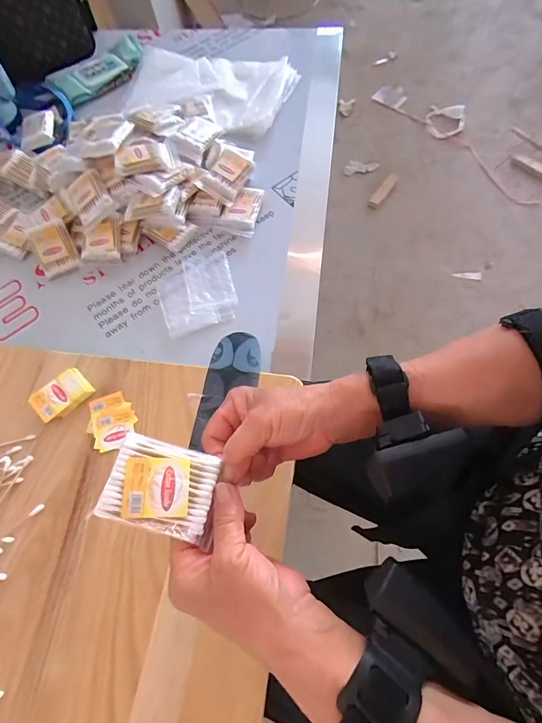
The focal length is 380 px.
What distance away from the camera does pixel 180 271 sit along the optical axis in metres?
0.56

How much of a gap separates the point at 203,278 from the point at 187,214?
0.387ft

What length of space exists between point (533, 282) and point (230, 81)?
0.90 meters

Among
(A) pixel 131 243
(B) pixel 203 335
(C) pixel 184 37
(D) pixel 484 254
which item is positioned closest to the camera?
(B) pixel 203 335

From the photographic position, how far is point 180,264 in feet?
1.86

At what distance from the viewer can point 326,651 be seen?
8.75 inches

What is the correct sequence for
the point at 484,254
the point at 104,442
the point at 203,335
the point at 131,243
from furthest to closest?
the point at 484,254 > the point at 131,243 > the point at 203,335 > the point at 104,442

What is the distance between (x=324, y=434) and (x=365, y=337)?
2.514 feet

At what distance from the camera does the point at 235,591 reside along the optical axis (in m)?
0.23

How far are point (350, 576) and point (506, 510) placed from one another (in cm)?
16.9

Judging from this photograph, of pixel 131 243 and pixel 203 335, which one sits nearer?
pixel 203 335

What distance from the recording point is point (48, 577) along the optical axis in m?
0.36

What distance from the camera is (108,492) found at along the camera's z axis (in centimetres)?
25.4

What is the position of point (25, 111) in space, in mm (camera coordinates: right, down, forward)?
(-470, -479, 726)

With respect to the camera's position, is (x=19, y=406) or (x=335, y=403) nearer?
(x=335, y=403)

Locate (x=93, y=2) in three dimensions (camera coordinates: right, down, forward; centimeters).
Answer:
(-55.1, -111.5, 117.8)

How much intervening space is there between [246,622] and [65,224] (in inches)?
22.71

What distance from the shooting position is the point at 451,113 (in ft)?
4.27

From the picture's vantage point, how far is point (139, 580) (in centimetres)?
35.6

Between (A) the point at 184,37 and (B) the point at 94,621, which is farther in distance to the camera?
(A) the point at 184,37

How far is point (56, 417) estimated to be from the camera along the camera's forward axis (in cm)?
42.3

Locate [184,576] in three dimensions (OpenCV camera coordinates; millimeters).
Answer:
(-57, 142, 251)

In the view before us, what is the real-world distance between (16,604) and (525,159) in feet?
5.27
